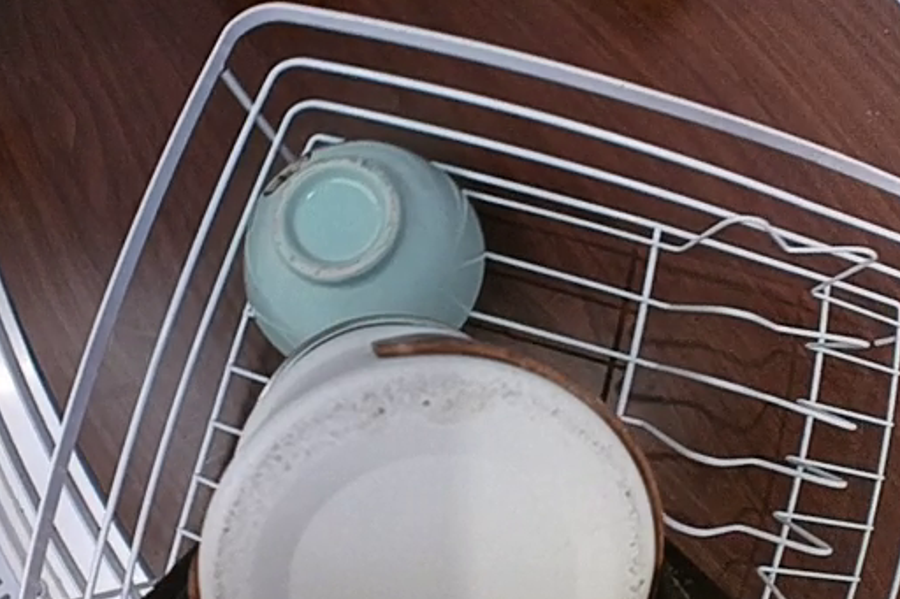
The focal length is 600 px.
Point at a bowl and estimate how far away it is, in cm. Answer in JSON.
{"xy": [364, 232], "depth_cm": 23.4}
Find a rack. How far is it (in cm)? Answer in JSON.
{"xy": [696, 246], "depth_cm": 31.5}
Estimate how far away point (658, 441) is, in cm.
28.5
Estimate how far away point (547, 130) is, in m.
0.339
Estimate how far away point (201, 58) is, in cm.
36.4
